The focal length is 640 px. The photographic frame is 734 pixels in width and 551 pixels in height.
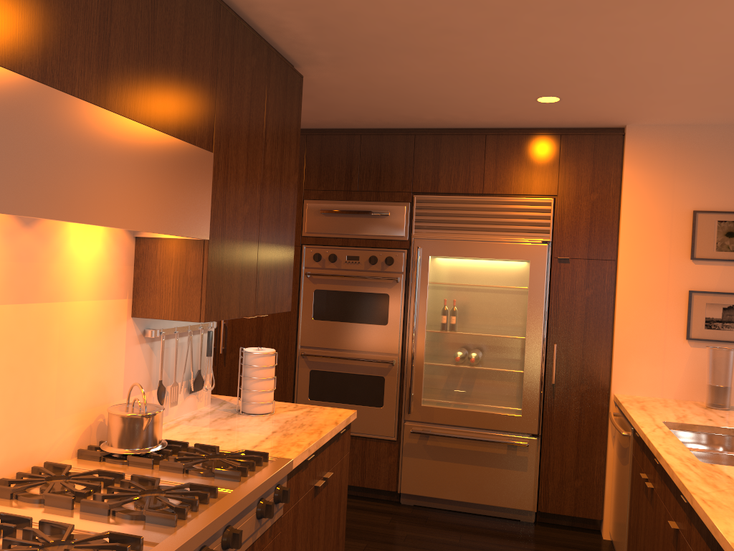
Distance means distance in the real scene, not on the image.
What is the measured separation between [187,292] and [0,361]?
68cm

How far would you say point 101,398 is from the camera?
7.41 feet

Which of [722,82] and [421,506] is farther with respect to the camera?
[421,506]

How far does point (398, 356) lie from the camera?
4.35 metres

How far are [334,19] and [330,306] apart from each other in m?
2.28

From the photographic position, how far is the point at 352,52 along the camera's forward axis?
2.92 metres

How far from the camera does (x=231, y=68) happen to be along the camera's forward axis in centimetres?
243

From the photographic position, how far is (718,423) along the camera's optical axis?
3244mm

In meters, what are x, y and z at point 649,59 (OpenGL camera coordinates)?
(1.24, 0.95, -2.79)

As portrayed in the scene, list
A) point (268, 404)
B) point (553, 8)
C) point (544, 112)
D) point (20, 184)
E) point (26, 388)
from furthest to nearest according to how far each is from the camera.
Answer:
point (544, 112)
point (268, 404)
point (553, 8)
point (26, 388)
point (20, 184)

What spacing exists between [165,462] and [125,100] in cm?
113

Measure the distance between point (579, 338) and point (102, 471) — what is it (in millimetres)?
3038

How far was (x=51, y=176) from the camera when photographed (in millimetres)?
1545

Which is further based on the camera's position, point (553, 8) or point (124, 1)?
point (553, 8)

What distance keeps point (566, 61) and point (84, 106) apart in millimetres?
2118

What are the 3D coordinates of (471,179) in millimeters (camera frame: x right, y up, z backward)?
(694, 642, -4232)

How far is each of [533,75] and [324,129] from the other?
71.2 inches

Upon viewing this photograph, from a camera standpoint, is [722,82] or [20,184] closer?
[20,184]

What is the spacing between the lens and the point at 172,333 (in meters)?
2.62

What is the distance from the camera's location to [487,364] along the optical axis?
420 centimetres

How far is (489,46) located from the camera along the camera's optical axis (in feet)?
9.00

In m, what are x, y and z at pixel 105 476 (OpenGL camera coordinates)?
(-0.80, -0.61, -1.93)

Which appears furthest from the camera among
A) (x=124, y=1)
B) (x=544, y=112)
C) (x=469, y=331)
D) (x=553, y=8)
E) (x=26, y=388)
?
(x=469, y=331)
